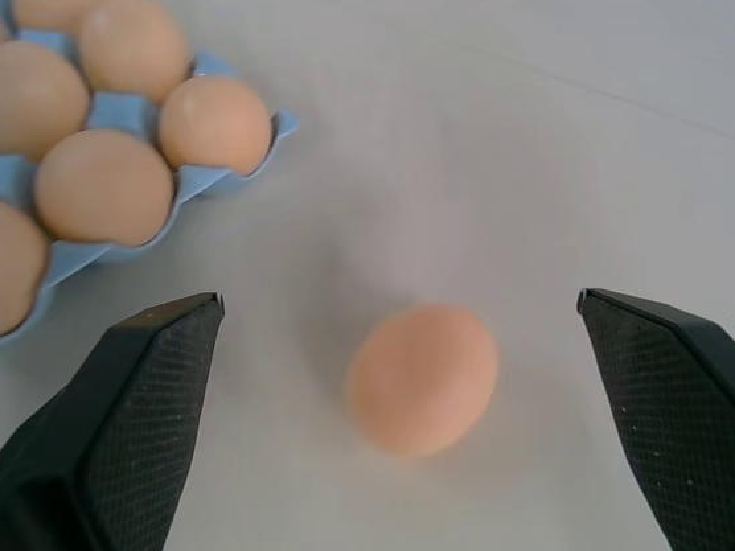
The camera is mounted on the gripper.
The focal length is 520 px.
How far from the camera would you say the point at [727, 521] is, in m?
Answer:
0.062 metres
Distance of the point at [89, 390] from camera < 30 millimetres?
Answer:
no
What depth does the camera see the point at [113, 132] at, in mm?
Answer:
175 millimetres
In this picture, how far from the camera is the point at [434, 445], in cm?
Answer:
14.4 centimetres
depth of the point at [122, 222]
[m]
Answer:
0.165 metres
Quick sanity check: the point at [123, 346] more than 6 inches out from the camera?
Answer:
no
